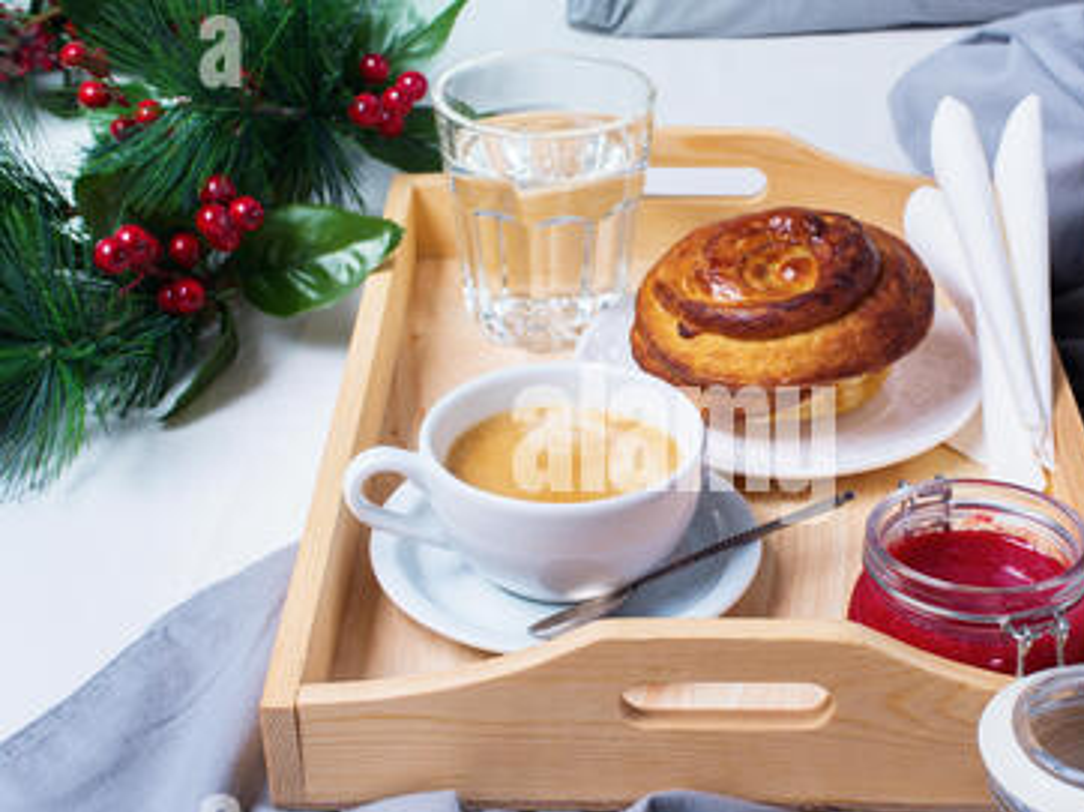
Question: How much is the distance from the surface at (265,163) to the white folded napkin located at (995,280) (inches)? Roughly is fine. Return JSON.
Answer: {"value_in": 14}

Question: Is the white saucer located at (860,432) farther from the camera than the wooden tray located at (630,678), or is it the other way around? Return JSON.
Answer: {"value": "white saucer"}

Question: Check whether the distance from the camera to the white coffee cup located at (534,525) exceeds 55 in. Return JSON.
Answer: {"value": false}

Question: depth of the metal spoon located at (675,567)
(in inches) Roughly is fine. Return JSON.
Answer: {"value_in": 34}

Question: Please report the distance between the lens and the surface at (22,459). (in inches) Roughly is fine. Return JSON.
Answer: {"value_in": 39}

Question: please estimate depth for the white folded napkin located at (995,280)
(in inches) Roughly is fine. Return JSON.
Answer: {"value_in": 39}

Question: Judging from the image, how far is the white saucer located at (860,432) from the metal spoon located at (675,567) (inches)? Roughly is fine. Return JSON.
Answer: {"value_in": 5}

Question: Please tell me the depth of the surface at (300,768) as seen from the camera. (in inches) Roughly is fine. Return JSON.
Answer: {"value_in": 32}

